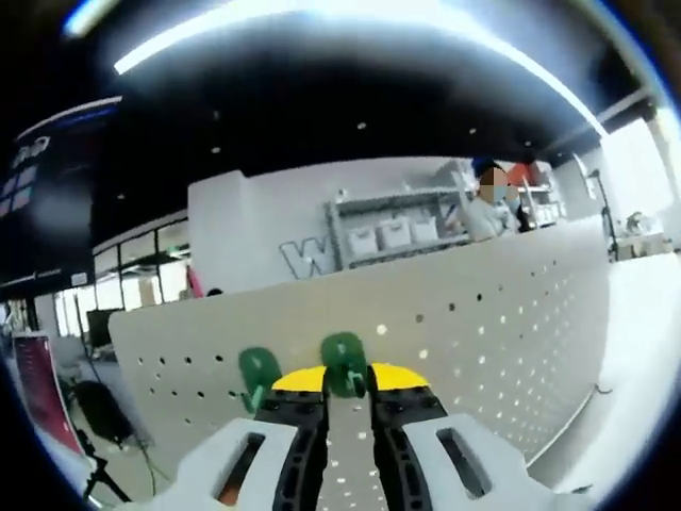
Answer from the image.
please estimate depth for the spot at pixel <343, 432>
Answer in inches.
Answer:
5 inches
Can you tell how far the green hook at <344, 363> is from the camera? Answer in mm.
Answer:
114 millimetres
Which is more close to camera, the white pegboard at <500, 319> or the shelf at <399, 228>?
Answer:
the white pegboard
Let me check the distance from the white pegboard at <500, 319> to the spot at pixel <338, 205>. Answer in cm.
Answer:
210 centimetres
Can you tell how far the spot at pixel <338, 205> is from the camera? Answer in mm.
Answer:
2154 millimetres
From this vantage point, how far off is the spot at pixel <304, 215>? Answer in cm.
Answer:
262 centimetres
